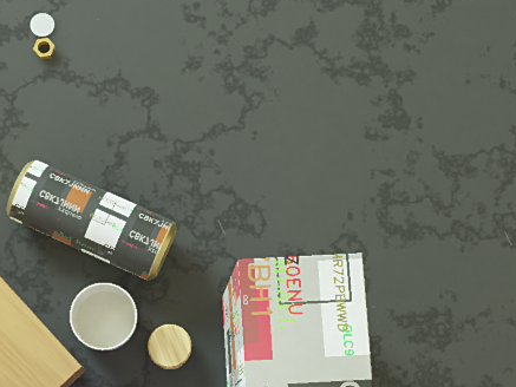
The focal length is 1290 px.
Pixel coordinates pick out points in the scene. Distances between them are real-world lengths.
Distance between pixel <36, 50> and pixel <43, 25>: 26 millimeters
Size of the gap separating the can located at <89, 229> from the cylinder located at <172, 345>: 39 millimeters
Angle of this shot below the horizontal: 78 degrees
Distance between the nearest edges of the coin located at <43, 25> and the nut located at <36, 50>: 4 millimeters
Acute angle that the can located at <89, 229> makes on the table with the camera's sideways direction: 24 degrees
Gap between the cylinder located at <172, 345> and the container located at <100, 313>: 14 millimeters
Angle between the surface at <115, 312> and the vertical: 90 degrees
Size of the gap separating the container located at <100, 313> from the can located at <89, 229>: 16 millimeters
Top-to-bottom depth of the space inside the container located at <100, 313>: 35 millimeters
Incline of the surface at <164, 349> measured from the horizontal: 0 degrees
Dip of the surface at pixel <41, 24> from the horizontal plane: 0 degrees
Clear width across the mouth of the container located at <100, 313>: 52 millimeters
